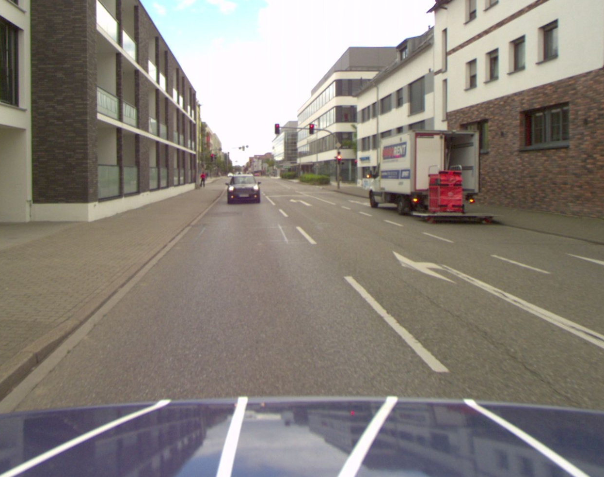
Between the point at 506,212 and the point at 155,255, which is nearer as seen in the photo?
the point at 155,255

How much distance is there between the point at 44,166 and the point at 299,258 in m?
8.80

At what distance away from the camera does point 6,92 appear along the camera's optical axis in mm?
11006

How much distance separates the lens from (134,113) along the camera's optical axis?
1769 cm

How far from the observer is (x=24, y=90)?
456 inches

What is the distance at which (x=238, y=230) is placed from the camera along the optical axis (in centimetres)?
1250

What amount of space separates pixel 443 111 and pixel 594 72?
40.9ft

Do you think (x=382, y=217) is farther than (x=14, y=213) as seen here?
Yes

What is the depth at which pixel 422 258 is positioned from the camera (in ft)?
28.9

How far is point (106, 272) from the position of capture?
24.2ft

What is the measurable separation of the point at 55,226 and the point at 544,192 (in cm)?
1581

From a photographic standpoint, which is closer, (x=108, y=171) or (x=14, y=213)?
(x=14, y=213)

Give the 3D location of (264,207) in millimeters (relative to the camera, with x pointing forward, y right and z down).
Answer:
(20477, -1890, -1455)

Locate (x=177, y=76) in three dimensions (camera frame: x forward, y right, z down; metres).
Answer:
(29.70, -9.15, -11.61)

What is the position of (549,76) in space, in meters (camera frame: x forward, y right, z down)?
(15.18, 8.01, -5.40)

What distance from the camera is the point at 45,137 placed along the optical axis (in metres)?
12.1

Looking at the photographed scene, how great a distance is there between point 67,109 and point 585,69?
1548cm

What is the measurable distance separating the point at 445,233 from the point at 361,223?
264 cm

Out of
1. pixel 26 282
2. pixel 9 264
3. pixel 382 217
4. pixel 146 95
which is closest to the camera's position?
pixel 26 282

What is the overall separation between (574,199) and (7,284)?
15315 mm

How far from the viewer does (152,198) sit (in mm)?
21526

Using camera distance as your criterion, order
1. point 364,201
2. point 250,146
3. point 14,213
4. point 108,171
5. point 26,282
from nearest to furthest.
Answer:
point 26,282 < point 14,213 < point 108,171 < point 364,201 < point 250,146

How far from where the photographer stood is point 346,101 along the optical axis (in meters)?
60.6
